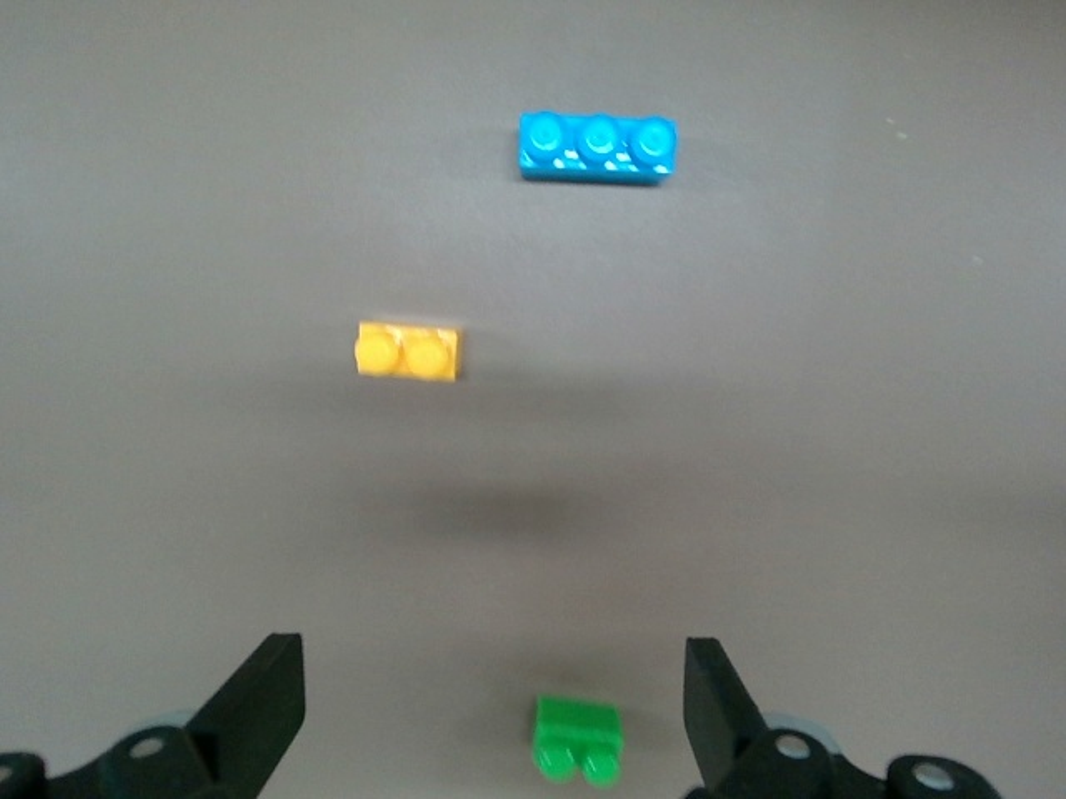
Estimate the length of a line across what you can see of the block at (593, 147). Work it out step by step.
True size ≈ 9.2 cm
Edge pixels: (518, 144), (674, 151)
Apparent size = √((674 - 518)² + (151 - 144)²) = 156 px
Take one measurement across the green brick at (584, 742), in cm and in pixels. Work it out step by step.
True size ≈ 6.6 cm
Edge pixels: (533, 736), (622, 747)
Apparent size = √((622 - 533)² + (747 - 736)²) = 90 px
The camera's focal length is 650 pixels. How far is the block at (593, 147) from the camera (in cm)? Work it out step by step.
Depth = focal length · true size / apparent size = 650 · 9.2 / 156 = 38.3 cm
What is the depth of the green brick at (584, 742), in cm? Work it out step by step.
Depth = focal length · true size / apparent size = 650 · 6.6 / 90 = 47.7 cm
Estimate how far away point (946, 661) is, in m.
0.51
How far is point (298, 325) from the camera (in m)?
0.44
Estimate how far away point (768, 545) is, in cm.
48.3
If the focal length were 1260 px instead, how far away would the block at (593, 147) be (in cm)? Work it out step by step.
Depth = focal length · true size / apparent size = 1260 · 9.2 / 156 = 74.3 cm
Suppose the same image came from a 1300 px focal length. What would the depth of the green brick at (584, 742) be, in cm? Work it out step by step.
Depth = focal length · true size / apparent size = 1300 · 6.6 / 90 = 95.3 cm
